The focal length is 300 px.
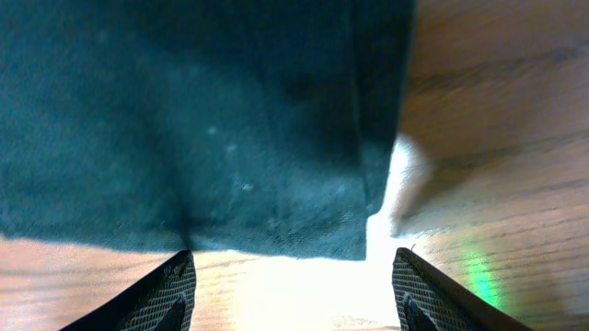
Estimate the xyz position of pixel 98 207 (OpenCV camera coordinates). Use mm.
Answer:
(-68, 15, 105)

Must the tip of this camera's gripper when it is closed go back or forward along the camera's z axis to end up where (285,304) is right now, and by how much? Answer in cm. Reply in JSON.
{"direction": "forward", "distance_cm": 5.1}

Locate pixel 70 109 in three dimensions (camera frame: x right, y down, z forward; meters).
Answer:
(-0.061, -0.015, 0.082)

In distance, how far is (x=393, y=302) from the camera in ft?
0.426

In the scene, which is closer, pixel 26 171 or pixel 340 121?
pixel 340 121

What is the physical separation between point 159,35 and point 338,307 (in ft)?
0.431

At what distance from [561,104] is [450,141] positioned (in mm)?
23

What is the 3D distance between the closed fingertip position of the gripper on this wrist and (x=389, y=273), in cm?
4.4

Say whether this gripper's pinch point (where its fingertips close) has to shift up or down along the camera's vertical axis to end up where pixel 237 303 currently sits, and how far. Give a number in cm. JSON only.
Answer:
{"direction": "down", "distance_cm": 3.7}

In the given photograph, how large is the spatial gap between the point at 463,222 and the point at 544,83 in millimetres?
46

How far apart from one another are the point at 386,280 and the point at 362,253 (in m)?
0.026

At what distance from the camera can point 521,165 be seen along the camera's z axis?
0.076 meters

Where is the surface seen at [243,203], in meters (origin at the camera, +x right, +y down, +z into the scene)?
(-0.015, 0.012, 0.094)

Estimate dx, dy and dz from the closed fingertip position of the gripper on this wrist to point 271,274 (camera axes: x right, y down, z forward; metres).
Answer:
(-0.009, 0.013, 0.034)

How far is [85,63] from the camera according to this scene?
73mm

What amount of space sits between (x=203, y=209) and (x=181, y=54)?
5.1 cm

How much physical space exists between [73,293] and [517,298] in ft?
0.743

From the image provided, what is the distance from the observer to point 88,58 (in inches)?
2.82

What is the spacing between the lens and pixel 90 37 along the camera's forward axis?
68 millimetres

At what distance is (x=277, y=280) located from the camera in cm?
13.1

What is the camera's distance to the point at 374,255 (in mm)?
109

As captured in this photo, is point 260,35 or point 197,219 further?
point 197,219

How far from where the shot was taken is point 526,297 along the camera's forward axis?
11.4 centimetres

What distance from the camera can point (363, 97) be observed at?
69 millimetres

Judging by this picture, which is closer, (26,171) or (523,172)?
(523,172)
